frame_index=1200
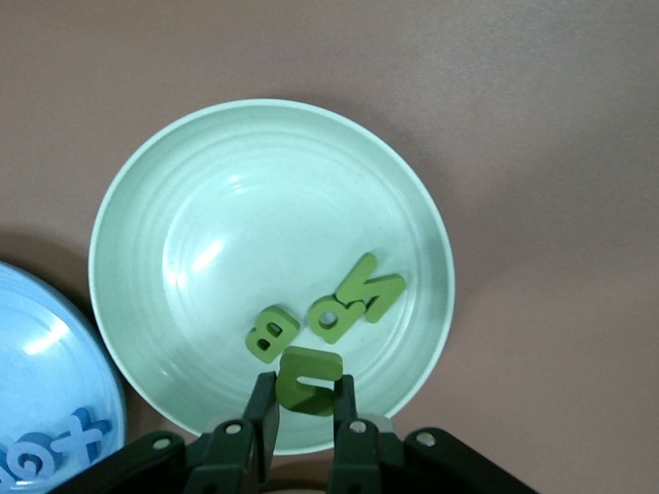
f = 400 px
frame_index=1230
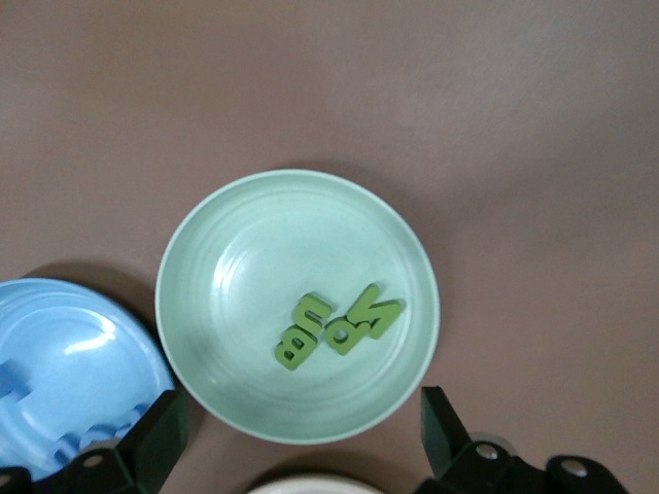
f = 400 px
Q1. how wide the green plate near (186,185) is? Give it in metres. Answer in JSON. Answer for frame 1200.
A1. {"value_m": 0.195}

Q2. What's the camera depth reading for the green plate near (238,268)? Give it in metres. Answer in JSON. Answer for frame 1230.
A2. {"value_m": 0.298}

